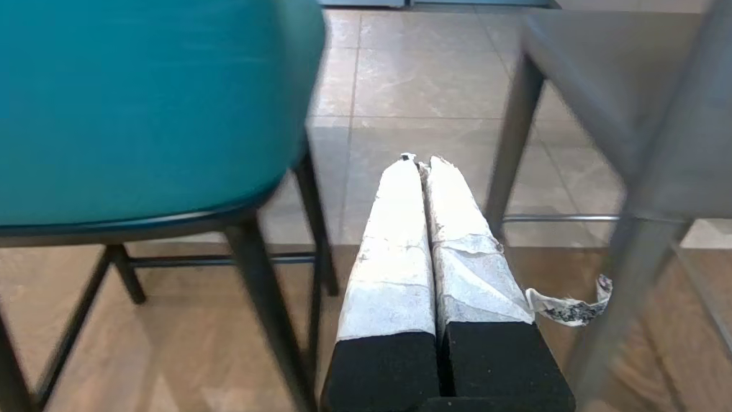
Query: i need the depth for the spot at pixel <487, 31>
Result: about 86.4 in
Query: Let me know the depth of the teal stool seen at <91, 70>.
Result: about 9.8 in
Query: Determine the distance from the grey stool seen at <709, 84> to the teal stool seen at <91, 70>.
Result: about 14.9 in
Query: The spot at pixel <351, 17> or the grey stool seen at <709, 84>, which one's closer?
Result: the grey stool seen at <709, 84>
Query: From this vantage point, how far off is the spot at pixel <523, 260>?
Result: about 42.2 in
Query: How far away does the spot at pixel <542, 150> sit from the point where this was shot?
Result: about 55.4 in
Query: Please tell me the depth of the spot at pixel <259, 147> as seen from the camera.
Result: about 13.5 in
